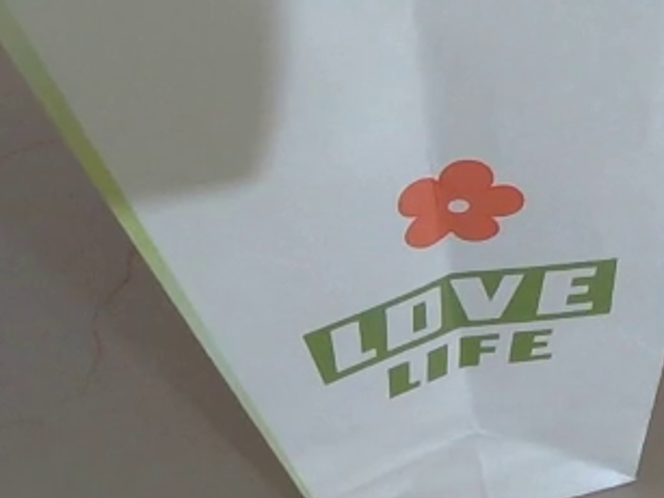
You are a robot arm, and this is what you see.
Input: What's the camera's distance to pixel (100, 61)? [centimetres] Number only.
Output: 12.7
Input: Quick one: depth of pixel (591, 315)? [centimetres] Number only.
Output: 20.3
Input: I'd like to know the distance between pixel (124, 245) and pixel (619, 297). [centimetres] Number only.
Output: 25.8
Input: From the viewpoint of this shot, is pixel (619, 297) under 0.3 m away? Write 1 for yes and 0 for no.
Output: 1
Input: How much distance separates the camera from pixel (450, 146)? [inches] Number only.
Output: 6.2
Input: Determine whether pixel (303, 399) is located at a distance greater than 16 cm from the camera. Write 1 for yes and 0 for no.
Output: 1
